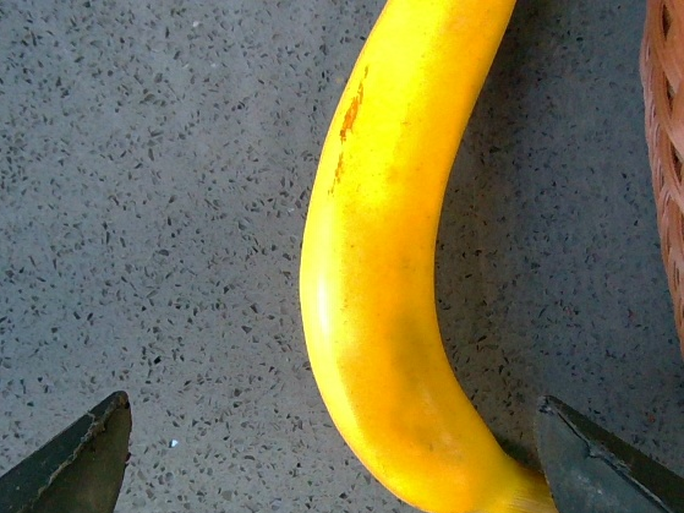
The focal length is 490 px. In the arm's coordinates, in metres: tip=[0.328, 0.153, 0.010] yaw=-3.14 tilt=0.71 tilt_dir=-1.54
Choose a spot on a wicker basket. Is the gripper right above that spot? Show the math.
Wicker basket: pixel (663, 33)
Spot straight below the gripper: (323, 404)
Error right in the image ≈ 0.083 m
Error up in the image ≈ 0.094 m
Image right, in the arm's axes = (cos(yaw), sin(yaw)) = (cos(-3.14), sin(-3.14)) = (-1.000, -0.002)
Image up, in the arm's axes = (-sin(yaw), cos(yaw)) = (0.002, -1.000)
Move = error right · image right + error up · image up = 0.083 · (-1.000, -0.002) + 0.094 · (0.002, -1.000) = (-0.083, -0.094) m
Target = tip + move = (0.328, 0.153) + (-0.083, -0.094) = (0.245, 0.059) m
Distance to move = √((-0.083)² + (-0.094)²) = 0.125 m
Lined up (within 0.02 m)? 0.125 ≥ 0.02, so no
